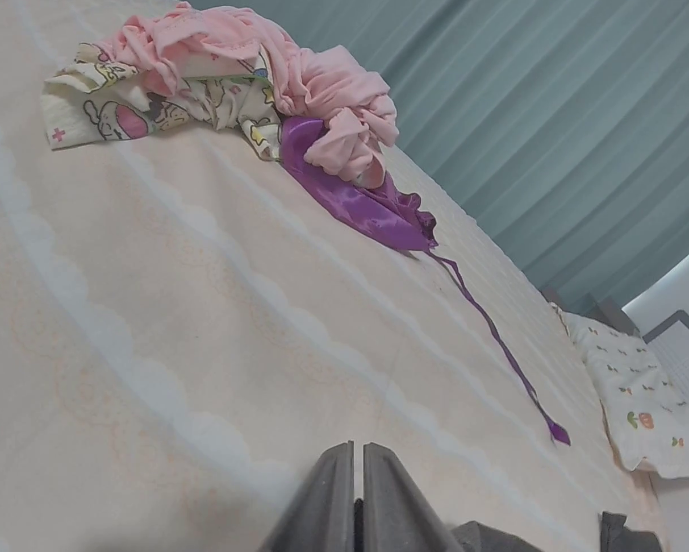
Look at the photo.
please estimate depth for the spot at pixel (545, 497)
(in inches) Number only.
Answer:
7.0
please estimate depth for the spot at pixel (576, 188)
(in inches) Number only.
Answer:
42.2
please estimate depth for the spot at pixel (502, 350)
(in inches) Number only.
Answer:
12.7
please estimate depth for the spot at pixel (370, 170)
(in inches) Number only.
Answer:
12.0
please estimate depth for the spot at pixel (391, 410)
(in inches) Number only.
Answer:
5.8
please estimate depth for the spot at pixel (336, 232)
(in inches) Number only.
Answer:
9.8
